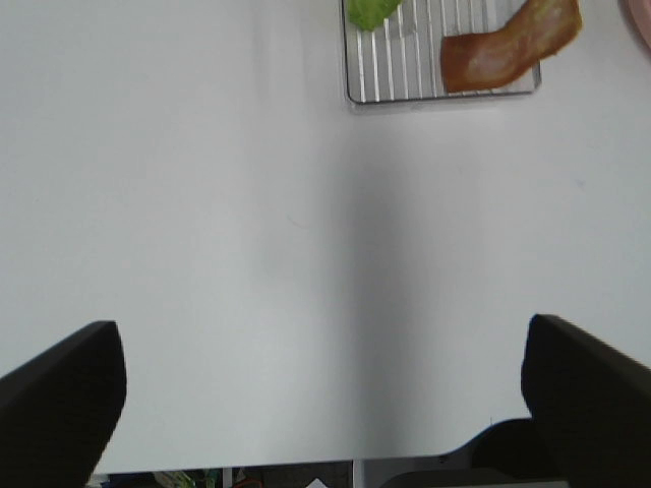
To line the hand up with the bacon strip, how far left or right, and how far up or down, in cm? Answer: 12.2 cm right and 5.0 cm up in the gripper frame.
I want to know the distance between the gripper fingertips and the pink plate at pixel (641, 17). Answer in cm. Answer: 39.1 cm.
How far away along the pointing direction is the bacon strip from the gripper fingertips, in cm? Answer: Roughly 29.8 cm ahead of the tips.
